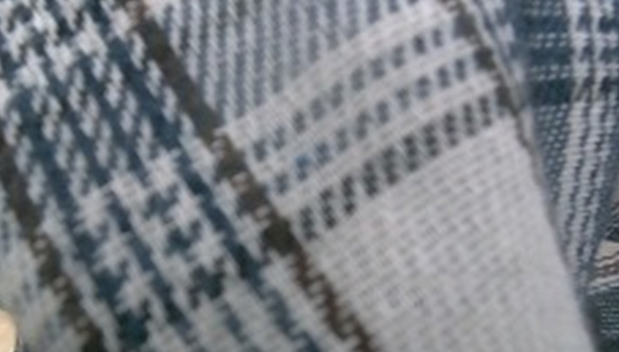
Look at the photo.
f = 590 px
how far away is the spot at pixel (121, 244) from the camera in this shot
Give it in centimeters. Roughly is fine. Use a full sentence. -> The spot at pixel (121, 244) appears at a camera distance of 5 centimeters.
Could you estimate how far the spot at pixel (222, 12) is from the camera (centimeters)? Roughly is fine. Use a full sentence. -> In this image, the depth of the spot at pixel (222, 12) is roughly 6 centimeters.
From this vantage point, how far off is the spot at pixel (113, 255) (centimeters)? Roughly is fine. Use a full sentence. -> The spot at pixel (113, 255) is at a depth of 5 centimeters.
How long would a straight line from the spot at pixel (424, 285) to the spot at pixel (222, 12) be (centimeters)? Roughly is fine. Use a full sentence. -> As the crow flies, the spot at pixel (424, 285) to the spot at pixel (222, 12) is 3 centimeters.
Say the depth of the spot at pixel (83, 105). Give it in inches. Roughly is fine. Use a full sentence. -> In this image, the depth of the spot at pixel (83, 105) is roughly 2 inches.
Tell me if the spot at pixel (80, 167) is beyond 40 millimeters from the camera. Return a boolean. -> true
